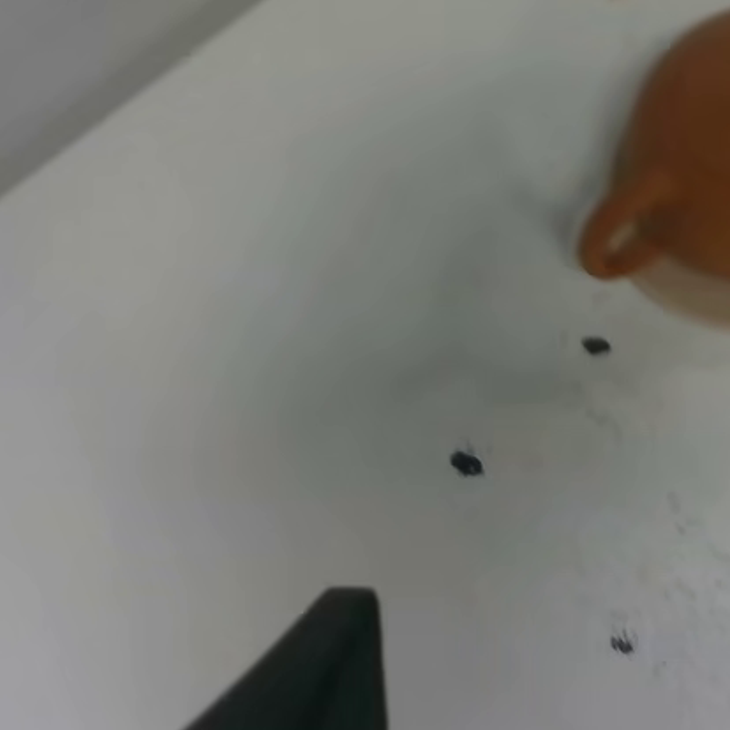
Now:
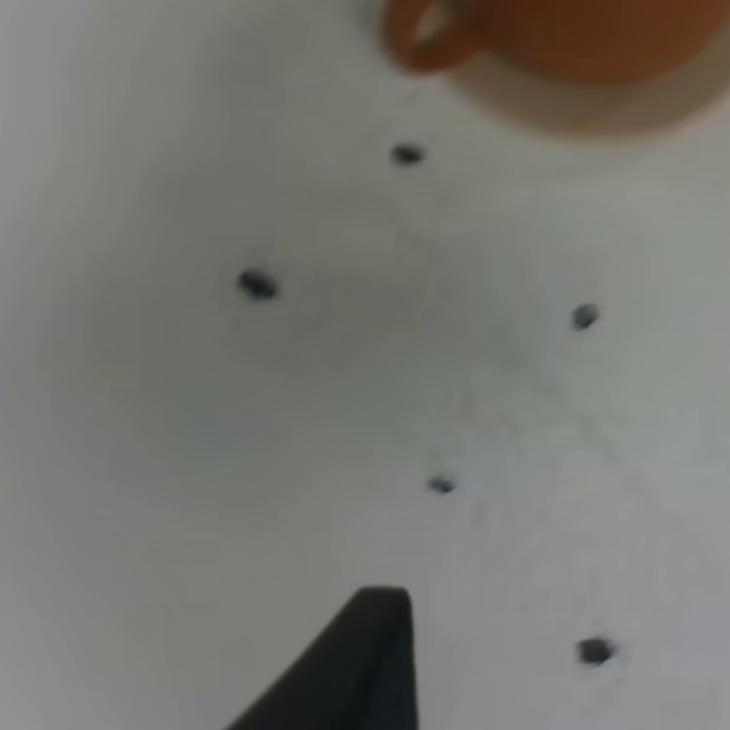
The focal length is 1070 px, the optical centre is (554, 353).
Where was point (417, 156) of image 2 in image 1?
[602, 347]
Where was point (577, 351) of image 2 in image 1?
out of view
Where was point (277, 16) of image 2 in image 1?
[487, 233]
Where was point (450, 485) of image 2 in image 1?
[629, 646]
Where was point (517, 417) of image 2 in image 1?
[694, 581]
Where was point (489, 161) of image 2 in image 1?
[665, 349]
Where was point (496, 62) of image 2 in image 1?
[670, 267]
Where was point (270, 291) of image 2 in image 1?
[475, 470]
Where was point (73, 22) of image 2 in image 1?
[324, 244]
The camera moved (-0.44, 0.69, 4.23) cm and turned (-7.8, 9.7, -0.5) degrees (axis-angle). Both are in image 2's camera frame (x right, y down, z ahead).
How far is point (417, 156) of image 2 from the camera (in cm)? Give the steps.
Match in image 1: (602, 347)
Lens distortion: small
Without the rotation = (602, 347) rotated by (7.8, -9.7, 0.5) degrees = (420, 199)
Parallax in y = 199 - 156 = 43 px
Pixels from centre = 199 - 353 = -154 px
Depth = (focal length × move down - pixels from centre × move ahead) / parallax = (1070 × 0.69 - (-154) × 4.23) / 43 = (738.3 - (-651.42)) / 43 = 1389.72 / 43 = 32.3 cm
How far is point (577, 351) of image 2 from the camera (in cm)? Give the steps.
Match in image 1: out of view, so can't triangulate
Depth by eye ≈ 31.6 cm
